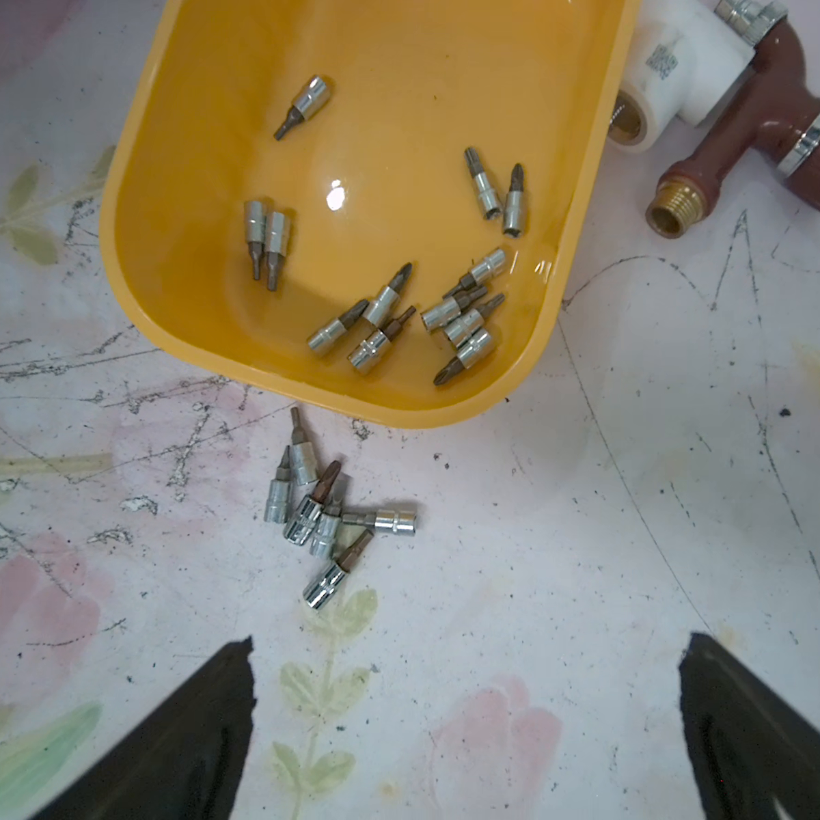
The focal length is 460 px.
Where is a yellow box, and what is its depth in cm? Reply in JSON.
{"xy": [497, 75], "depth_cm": 22.8}
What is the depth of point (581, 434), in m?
0.219
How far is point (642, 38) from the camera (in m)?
0.196
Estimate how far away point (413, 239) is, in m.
0.224
